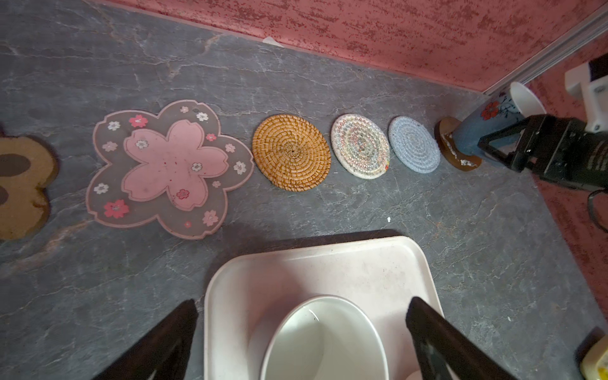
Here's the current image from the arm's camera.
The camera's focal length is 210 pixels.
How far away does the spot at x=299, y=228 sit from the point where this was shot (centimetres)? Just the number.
25.3
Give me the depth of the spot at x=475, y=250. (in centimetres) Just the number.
34.5
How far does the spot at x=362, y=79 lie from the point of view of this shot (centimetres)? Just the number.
39.5
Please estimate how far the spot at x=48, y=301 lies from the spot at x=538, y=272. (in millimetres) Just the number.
654
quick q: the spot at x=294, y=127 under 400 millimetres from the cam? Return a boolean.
True
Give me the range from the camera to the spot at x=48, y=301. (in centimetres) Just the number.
16.2
